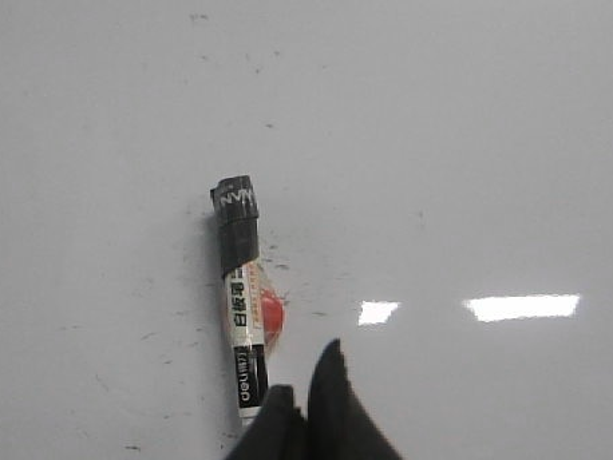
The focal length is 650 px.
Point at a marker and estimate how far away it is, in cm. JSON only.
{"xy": [233, 197], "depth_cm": 29.8}
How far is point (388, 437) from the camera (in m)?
0.314
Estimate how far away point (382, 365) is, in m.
0.320
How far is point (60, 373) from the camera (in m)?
0.314
